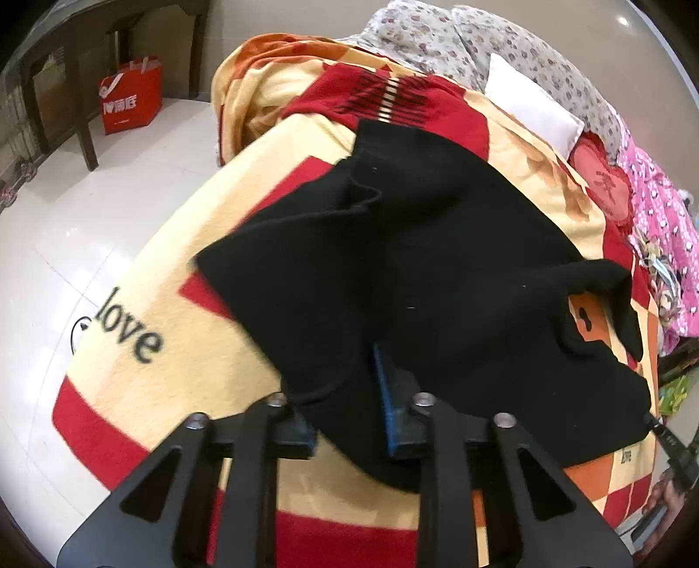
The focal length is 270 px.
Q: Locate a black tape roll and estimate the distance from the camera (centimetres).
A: Not in the image.
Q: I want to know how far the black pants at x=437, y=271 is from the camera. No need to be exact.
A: 16 centimeters.
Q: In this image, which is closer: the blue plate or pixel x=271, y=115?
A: Not visible.
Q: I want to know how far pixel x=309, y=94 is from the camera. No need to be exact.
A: 25 centimeters.
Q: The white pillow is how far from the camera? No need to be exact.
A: 53 centimeters.
